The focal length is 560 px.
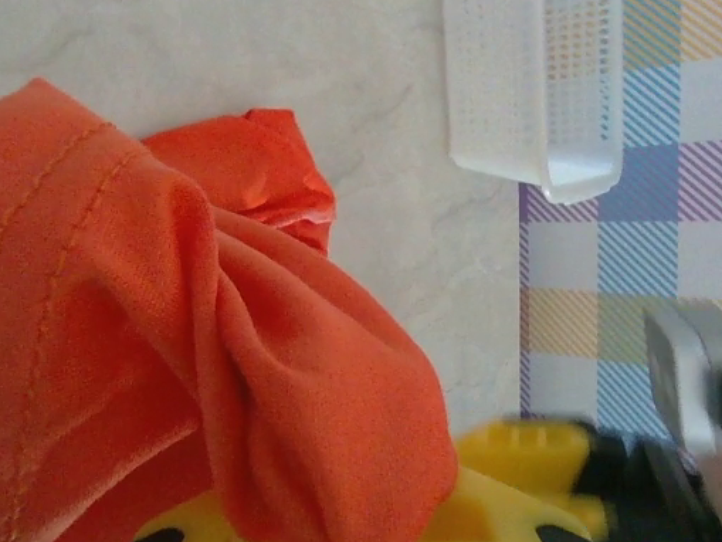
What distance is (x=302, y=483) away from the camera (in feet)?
0.239

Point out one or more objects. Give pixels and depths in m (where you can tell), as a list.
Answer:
- basket (531, 56): 0.426 m
- table (190, 27): 0.295 m
- checked wall (701, 197): 0.617 m
- t-shirt (119, 339)

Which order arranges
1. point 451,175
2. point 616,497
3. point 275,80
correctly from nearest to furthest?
point 616,497, point 275,80, point 451,175

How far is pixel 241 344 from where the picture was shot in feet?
0.249

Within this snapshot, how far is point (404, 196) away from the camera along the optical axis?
0.472 m

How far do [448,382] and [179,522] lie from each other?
50.6cm

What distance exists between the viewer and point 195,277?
8.2 centimetres

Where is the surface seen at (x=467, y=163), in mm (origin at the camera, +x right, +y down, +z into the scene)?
(98, -99, 515)

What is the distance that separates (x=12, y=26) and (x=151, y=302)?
215 mm

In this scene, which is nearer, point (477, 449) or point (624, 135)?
point (477, 449)

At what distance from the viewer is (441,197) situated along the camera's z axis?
52.2 cm

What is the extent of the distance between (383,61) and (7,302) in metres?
0.399

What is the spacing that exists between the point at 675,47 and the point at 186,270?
69.1cm

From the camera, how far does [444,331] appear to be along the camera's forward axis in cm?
54.0

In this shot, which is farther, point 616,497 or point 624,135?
point 624,135

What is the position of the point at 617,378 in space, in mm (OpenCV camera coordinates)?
(320, 133, 699)

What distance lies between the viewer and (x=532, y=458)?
0.225m

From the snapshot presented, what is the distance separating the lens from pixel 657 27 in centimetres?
61.6
